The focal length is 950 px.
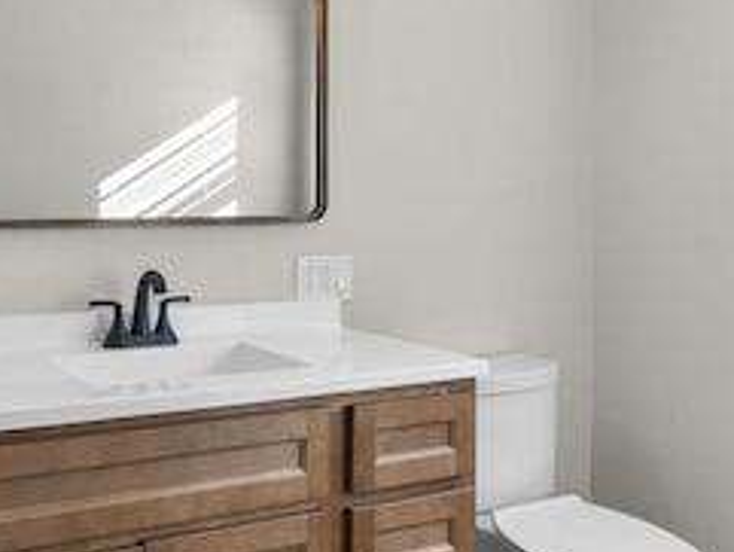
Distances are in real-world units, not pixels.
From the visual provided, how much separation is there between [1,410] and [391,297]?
1263mm

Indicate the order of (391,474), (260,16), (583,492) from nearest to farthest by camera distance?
(391,474) < (260,16) < (583,492)

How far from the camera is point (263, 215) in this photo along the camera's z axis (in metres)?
2.30

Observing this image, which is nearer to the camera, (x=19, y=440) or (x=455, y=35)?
(x=19, y=440)

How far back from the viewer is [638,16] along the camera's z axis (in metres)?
2.75

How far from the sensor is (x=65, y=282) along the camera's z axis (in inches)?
80.4

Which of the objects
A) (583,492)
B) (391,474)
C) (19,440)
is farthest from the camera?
(583,492)

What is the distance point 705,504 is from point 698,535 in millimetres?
88

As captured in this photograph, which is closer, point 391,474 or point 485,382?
point 391,474

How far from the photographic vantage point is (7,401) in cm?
153

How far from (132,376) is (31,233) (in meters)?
0.39

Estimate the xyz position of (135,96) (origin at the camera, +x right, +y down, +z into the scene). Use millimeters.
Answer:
(-532, -412, 2086)

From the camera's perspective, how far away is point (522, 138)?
2.78 m

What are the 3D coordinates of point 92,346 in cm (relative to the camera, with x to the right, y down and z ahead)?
(-62, 15, 207)

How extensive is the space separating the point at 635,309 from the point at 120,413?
173cm

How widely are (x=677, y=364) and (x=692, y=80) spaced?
766mm

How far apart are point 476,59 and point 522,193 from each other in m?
0.41

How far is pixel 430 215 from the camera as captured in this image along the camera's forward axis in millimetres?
2606

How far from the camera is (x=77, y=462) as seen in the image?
154 cm

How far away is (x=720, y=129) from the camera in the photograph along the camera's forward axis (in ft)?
8.40

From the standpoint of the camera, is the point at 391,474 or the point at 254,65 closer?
the point at 391,474

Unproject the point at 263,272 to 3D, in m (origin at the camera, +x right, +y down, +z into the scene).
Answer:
(-0.26, -0.01, 2.33)

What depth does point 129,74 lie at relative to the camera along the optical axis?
2072 millimetres
